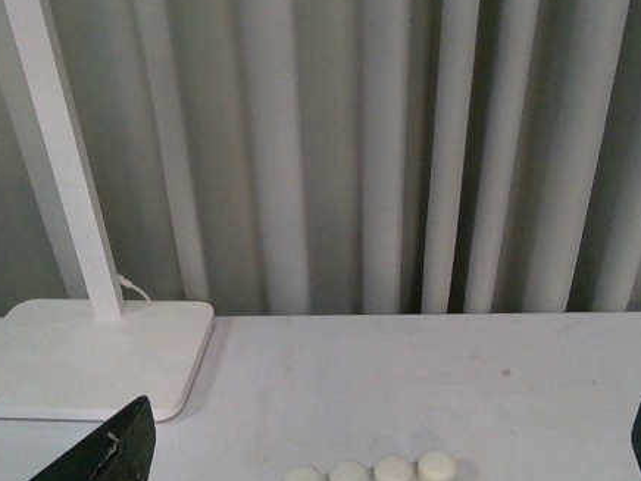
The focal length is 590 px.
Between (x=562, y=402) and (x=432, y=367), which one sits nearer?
(x=562, y=402)

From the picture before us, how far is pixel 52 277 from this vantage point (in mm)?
661

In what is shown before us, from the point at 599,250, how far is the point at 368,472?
0.35m

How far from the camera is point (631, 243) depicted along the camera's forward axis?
56.8 cm

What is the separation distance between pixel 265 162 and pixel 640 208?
1.182 ft

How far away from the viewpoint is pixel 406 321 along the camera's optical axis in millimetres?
581

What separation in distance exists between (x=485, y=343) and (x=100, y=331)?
1.189ft

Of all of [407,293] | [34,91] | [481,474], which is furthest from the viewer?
[407,293]

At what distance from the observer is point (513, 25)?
488 mm

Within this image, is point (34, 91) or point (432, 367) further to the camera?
point (432, 367)

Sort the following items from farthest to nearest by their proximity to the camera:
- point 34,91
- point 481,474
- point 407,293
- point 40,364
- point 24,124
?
point 407,293
point 24,124
point 40,364
point 34,91
point 481,474

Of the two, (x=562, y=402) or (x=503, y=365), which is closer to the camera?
(x=562, y=402)

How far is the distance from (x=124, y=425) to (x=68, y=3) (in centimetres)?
54.3

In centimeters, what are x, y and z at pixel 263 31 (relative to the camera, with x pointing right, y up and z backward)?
(-4.8, 17.9, -51.7)

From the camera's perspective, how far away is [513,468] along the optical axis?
0.41 metres

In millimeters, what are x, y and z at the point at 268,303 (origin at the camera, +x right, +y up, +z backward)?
(-58, -72, -658)

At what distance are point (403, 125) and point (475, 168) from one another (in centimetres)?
8.7

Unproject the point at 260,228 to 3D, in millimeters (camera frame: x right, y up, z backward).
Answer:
(-62, 12, -617)

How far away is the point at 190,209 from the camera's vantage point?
59.4cm

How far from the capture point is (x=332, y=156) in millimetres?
582

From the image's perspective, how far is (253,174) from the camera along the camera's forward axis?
1.948 feet

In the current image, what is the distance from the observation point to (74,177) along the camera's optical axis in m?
0.50

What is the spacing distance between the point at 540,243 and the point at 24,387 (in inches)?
19.27
